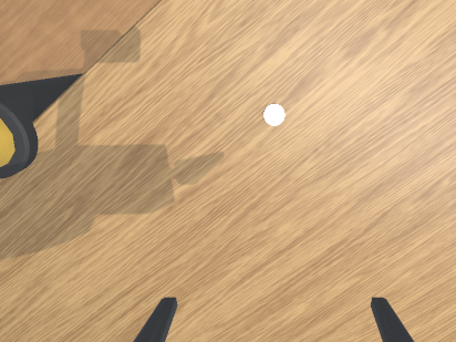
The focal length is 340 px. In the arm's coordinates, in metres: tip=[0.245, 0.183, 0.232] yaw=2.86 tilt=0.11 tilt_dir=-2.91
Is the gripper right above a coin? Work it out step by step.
Coin: at (273, 114)
Going straight down, the gripper lands at: (250, 134)
Error right in the image ≈ 0.026 m
Error up in the image ≈ 0.021 m
Image right, in the arm's axes = (cos(yaw), sin(yaw)) = (cos(2.86), sin(2.86)) = (-0.961, 0.278)
Image up, in the arm's axes = (-sin(yaw), cos(yaw)) = (-0.278, -0.961)
Move = error right · image right + error up · image up = 0.026 · (-0.961, 0.278) + 0.021 · (-0.278, -0.961) = (-0.031, -0.013) m
Goal = tip + move = (0.245, 0.183) + (-0.031, -0.013) = (0.214, 0.170) m
Distance to move = √((-0.031)² + (-0.013)²) = 0.034 m
Lined up (within 0.02 m)? 0.034 ≥ 0.02, so no
